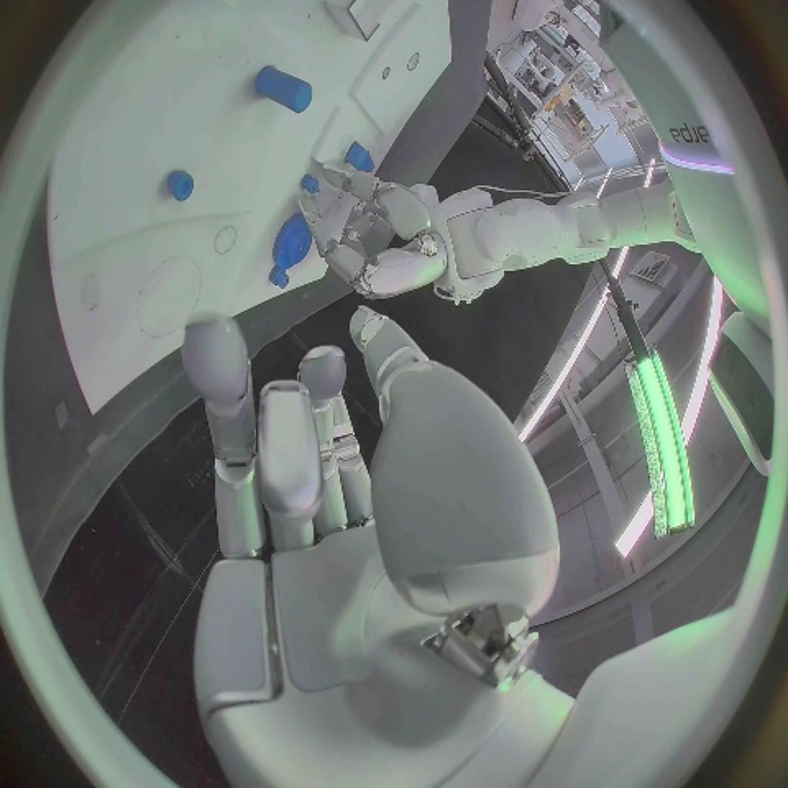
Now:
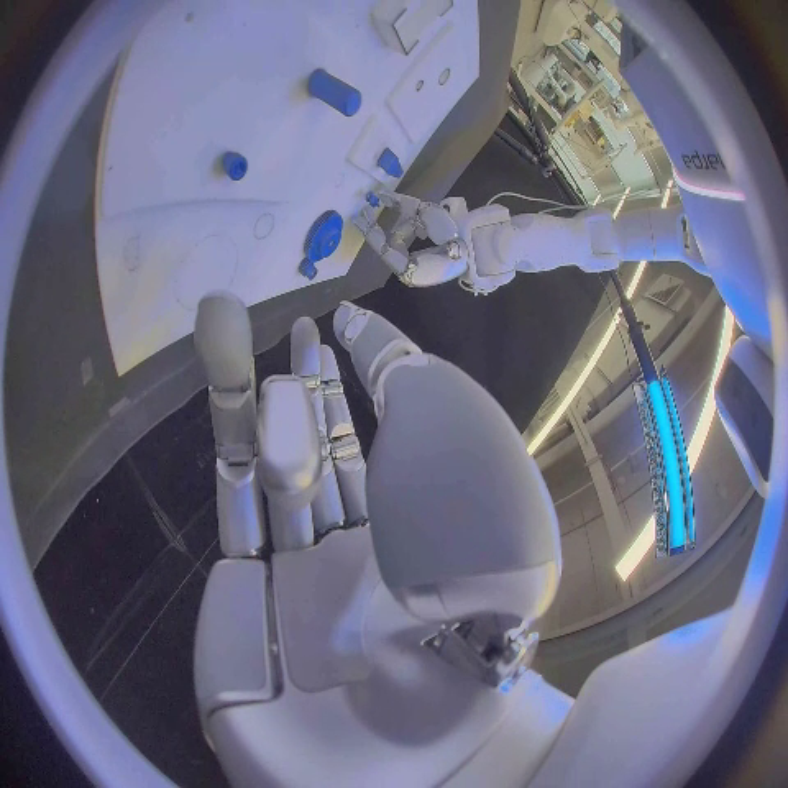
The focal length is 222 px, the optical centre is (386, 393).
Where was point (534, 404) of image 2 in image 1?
[525, 389]
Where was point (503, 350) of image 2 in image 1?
[490, 338]
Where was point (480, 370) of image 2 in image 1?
[468, 360]
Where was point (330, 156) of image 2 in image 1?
[291, 157]
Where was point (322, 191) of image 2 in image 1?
[286, 195]
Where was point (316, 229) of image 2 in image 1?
[283, 234]
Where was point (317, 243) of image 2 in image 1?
[286, 249]
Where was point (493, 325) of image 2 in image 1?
[479, 314]
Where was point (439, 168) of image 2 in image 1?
[414, 158]
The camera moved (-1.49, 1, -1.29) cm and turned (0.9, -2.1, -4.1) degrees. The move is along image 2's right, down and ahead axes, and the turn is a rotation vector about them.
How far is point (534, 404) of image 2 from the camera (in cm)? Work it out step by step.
Match in image 1: (525, 389)
Lens distortion: too large to triangulate
Estimated depth ≈ 97.9 cm
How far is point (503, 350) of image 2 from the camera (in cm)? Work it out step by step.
Match in image 1: (490, 338)
Lens distortion: too large to triangulate
Estimated depth ≈ 91.0 cm
